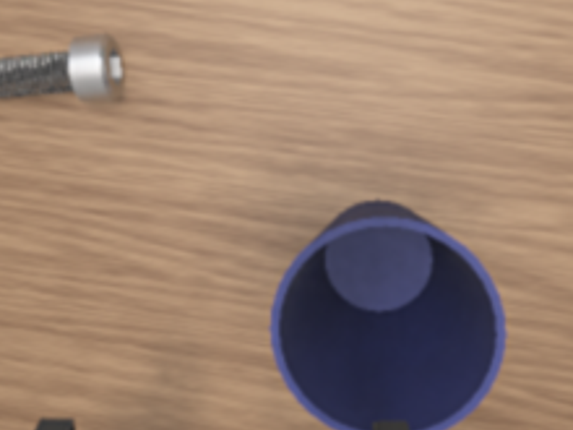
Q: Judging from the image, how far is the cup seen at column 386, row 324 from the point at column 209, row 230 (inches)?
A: About 3.7 in, straight-line.
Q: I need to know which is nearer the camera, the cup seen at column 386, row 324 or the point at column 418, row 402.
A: The point at column 418, row 402, it seems.
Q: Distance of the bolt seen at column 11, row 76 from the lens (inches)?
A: I'd estimate 13.9 in.
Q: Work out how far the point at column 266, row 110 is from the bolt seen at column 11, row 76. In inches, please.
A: I'd say 4.7 in.
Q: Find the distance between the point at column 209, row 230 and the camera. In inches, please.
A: Around 15.0 in.
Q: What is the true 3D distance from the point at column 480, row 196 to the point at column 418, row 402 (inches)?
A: Just about 4.5 in.
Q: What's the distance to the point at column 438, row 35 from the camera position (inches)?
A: Roughly 14.0 in.
